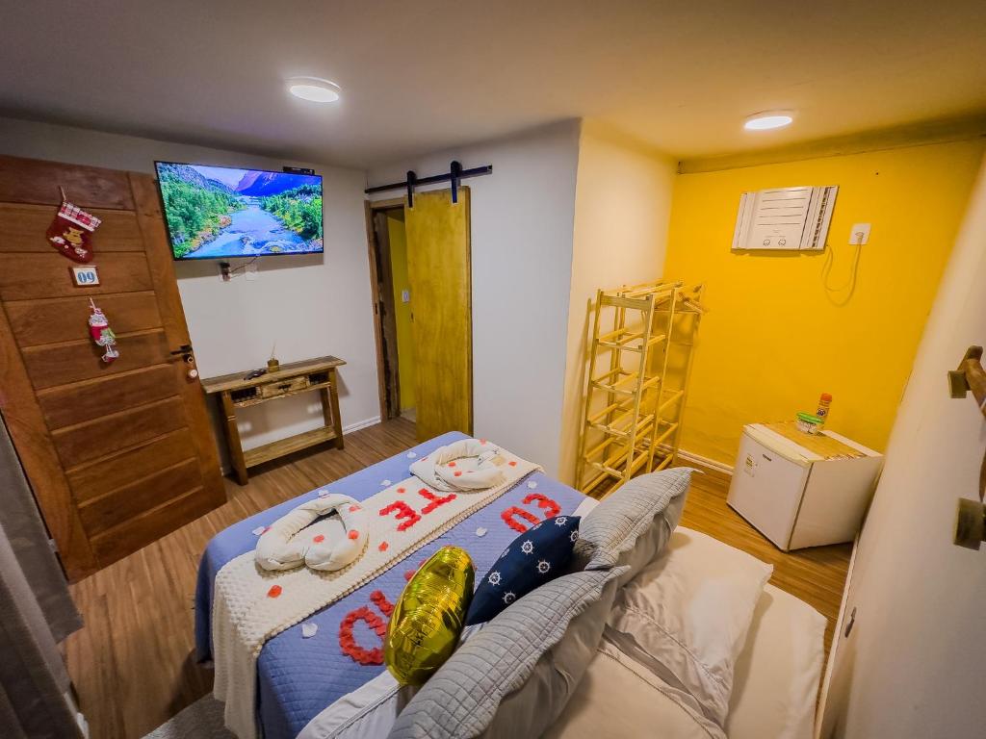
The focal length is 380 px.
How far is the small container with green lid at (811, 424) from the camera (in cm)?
240.2
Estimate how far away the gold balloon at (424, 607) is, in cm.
98.6
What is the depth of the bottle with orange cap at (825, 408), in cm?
239.5
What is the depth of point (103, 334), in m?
2.020
